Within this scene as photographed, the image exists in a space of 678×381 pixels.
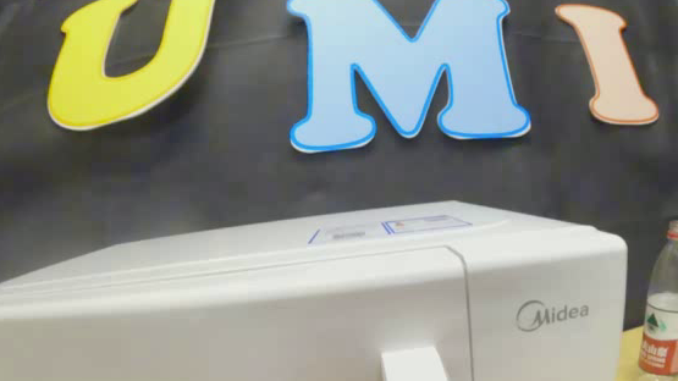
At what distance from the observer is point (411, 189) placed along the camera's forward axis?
53.2 centimetres

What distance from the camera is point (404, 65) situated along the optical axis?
55.2 cm

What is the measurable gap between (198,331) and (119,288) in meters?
0.05

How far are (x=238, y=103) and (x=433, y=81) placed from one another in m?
0.28

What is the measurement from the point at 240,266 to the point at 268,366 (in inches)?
1.95

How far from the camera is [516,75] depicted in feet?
1.85

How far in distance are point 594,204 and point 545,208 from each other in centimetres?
9.7

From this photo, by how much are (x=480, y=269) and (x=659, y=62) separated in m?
0.85

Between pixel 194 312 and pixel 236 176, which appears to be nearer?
pixel 194 312

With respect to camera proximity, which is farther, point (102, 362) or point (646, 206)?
point (646, 206)

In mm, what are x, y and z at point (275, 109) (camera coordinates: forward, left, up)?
(534, 91, 129)

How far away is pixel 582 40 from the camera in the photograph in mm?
588

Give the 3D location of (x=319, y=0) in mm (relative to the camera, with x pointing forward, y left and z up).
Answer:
(558, 48, 344)

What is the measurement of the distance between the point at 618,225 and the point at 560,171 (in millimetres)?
152

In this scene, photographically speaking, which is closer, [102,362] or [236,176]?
[102,362]

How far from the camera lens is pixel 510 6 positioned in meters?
0.59

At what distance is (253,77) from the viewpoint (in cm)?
53.8

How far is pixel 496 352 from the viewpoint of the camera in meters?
0.13

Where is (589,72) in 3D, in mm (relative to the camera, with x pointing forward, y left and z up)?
(576, -429, 268)

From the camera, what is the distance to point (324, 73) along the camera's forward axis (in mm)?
542

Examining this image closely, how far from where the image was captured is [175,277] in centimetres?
15.2
